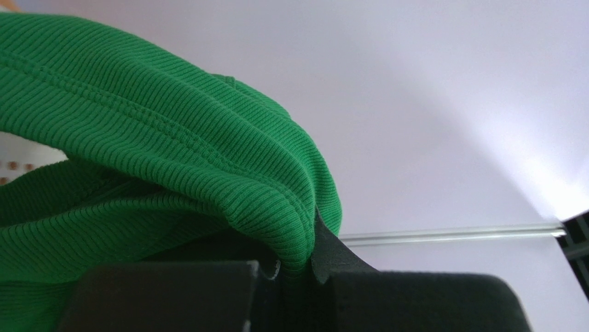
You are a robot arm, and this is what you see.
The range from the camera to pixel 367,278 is 3 centimetres.
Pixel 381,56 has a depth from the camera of 29 centimetres.
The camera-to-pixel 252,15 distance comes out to 24 centimetres.
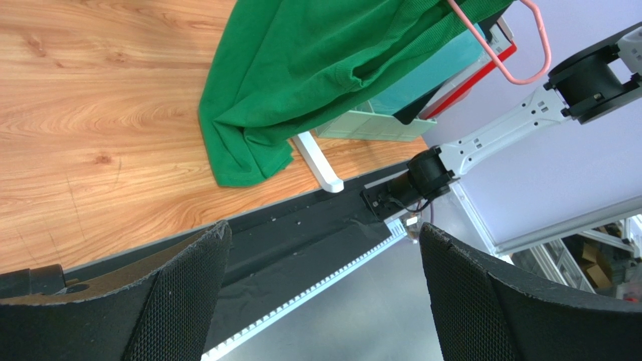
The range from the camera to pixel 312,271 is 49 centimetres.
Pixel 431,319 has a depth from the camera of 61 centimetres.
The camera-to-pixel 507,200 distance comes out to 84 centimetres.
